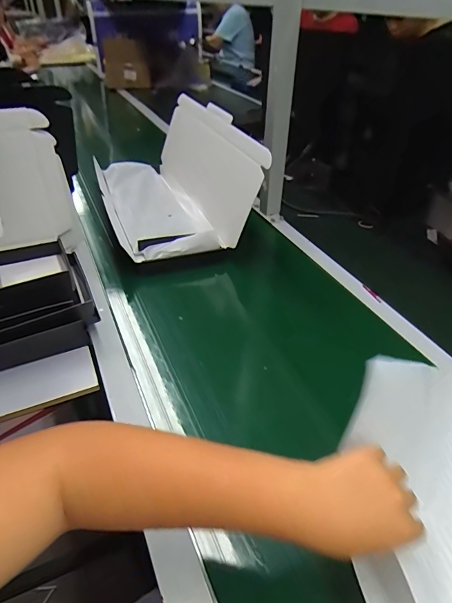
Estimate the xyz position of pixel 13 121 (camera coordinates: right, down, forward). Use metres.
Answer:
(-0.302, -0.256, 0.576)

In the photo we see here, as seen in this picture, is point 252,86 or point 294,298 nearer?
point 294,298

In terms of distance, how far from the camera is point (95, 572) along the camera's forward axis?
3.125ft

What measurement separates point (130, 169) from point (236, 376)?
2.030 feet

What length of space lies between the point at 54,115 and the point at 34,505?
521mm

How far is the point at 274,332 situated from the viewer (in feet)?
3.510

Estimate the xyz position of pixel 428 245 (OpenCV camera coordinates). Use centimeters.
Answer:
(41.7, -11.6, 83.8)

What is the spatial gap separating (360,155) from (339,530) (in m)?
0.849

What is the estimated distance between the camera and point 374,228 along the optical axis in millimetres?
900

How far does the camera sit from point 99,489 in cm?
28.5

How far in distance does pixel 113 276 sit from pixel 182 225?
0.700ft

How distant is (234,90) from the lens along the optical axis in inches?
78.30

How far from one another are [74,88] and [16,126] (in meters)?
1.561

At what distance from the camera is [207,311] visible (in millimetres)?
876

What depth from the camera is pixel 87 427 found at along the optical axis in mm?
329

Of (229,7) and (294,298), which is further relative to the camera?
(229,7)

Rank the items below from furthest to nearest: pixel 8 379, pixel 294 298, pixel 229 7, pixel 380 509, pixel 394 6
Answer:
pixel 229 7, pixel 294 298, pixel 394 6, pixel 8 379, pixel 380 509

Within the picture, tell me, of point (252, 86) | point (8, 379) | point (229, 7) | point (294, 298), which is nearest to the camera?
point (8, 379)

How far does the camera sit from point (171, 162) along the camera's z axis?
1.076 m

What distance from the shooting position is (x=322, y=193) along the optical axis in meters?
1.012

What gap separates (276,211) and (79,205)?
446mm

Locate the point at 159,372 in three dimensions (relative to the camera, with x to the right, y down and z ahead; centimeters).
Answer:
(-9.2, 9.8, 56.2)

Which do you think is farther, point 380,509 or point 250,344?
point 250,344
